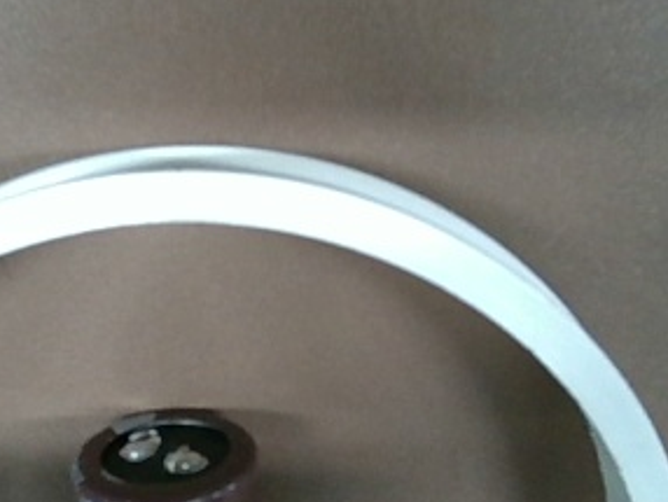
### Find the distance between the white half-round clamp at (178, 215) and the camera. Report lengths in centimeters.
12.2 centimeters

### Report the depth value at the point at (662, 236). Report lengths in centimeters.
15.4 centimeters

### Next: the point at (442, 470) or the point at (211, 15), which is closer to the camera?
the point at (211, 15)

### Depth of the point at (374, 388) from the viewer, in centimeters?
15.8 centimeters

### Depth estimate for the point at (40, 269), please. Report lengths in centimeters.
14.7 centimeters

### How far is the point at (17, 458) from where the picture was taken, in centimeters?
15.7 centimeters

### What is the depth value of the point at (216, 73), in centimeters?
14.0 centimeters

